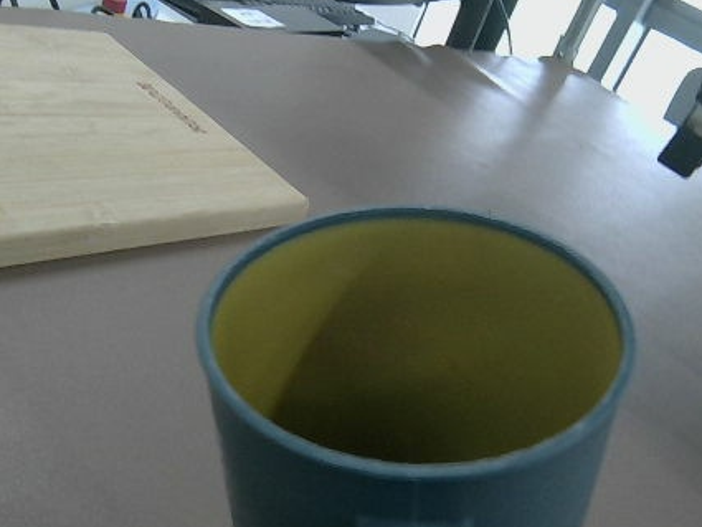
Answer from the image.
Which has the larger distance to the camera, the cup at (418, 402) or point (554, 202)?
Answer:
point (554, 202)
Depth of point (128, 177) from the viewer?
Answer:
415 mm
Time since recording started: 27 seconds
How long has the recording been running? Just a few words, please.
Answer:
27 seconds
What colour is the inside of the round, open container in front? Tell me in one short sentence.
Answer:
The inside is a mustard or olive yellow.
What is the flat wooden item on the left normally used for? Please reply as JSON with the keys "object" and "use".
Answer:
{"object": "wooden board", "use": "cutting or serving food"}
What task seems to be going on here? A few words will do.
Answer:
Possibly approaching or handling a cup
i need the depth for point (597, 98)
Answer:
1253 mm
